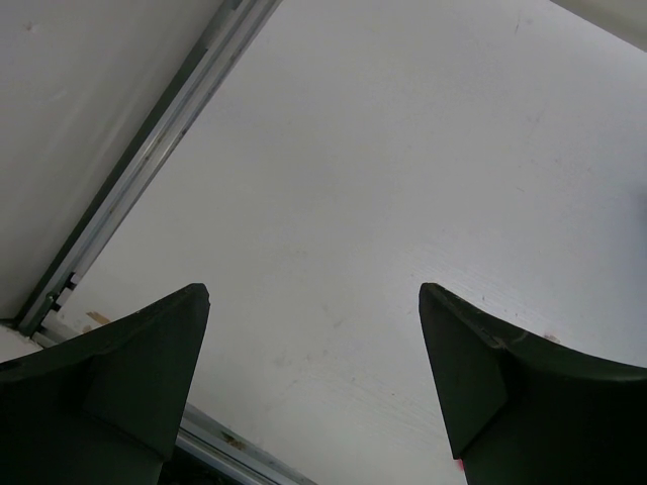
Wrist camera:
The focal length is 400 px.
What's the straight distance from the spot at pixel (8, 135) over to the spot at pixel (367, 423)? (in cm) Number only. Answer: 46.8
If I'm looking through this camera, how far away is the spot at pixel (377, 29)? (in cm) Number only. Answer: 52.8
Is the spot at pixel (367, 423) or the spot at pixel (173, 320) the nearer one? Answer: spot at pixel (173, 320)
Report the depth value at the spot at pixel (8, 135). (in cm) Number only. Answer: 37.2
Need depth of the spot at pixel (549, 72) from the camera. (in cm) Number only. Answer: 53.0
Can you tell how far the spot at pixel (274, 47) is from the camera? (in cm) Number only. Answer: 51.7
